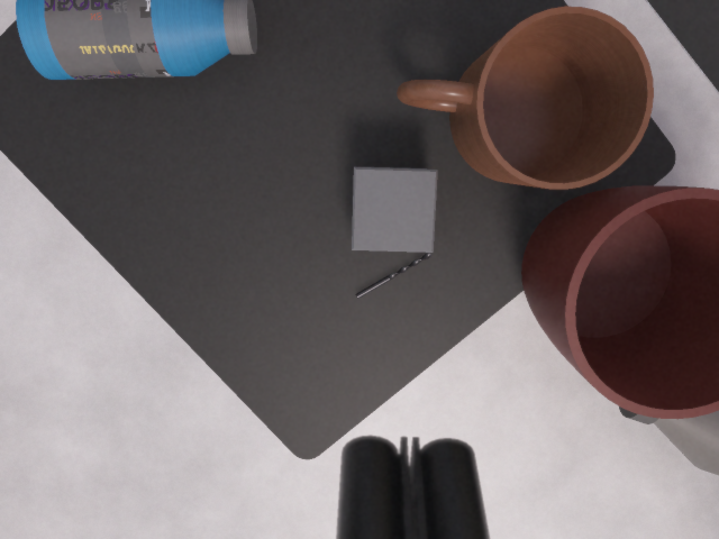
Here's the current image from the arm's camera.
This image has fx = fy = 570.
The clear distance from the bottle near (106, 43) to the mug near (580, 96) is 85 mm.
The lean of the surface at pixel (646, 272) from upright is 90°.
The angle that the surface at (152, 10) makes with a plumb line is 83°.
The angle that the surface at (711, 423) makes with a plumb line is 62°.
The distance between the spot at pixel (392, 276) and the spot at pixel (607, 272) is 141 mm.
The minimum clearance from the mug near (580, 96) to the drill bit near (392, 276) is 60 mm.
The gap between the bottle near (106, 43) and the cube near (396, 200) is 86 mm.
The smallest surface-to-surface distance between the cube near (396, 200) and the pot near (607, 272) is 60 mm.
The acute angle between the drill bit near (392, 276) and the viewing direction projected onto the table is 59°.
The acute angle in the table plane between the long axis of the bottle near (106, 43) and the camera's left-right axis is 1°.
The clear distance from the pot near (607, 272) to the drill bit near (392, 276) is 59 mm.
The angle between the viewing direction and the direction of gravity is 11°.
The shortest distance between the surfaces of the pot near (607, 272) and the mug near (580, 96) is 15 mm.
